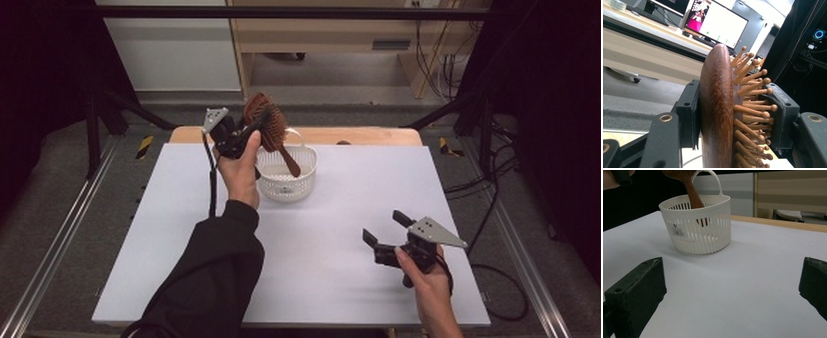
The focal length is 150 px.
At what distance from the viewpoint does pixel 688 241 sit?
0.31 metres

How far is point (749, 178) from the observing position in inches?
53.73

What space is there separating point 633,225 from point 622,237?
10.9 cm

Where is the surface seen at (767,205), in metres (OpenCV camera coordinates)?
(0.504, -0.457, 1.436)

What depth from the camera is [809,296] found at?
0.09 m

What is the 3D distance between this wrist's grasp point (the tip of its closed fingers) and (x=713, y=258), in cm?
20.4

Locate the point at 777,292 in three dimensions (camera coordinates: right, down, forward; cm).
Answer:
(9.0, 5.6, 21.8)

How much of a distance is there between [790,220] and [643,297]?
205.4 centimetres

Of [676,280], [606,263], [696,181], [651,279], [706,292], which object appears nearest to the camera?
[651,279]

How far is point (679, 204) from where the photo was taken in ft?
1.28

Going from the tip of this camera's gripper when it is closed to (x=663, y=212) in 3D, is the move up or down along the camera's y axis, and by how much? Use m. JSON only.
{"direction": "up", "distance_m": 0.089}

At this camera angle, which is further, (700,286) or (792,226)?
(792,226)

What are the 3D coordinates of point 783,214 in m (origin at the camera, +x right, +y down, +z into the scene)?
(0.839, -0.486, 1.844)

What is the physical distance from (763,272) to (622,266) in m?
0.29

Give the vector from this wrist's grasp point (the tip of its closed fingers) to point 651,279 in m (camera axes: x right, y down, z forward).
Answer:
(-0.044, 0.007, -0.034)

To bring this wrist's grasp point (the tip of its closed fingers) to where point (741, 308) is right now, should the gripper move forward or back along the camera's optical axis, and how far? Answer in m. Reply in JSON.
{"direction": "forward", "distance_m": 0.092}

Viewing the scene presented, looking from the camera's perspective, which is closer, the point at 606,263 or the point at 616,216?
the point at 606,263

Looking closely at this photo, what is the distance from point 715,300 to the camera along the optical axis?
22.1 centimetres

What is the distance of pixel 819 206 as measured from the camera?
1201 mm

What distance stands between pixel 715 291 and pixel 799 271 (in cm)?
14.5

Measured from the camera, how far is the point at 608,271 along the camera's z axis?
1.049 ft

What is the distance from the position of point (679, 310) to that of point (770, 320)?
12.1cm

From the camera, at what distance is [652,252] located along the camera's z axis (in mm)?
365

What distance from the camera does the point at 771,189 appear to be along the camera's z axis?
1.33m

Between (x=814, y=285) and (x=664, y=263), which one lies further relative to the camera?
(x=664, y=263)

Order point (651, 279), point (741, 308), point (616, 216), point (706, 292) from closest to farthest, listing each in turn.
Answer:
1. point (651, 279)
2. point (741, 308)
3. point (706, 292)
4. point (616, 216)

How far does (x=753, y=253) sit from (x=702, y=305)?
154 millimetres
